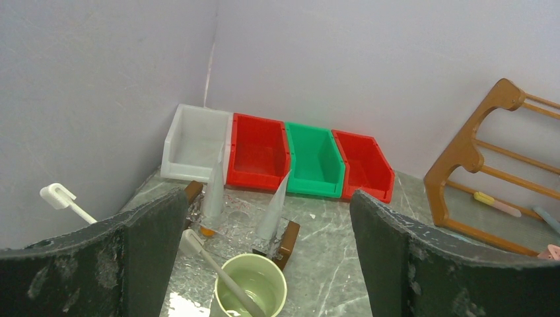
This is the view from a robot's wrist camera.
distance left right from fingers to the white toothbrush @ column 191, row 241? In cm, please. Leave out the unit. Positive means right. -9.0
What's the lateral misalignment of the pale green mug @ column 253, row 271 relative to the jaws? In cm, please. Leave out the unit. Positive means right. -2.8
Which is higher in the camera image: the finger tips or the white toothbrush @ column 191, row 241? the finger tips
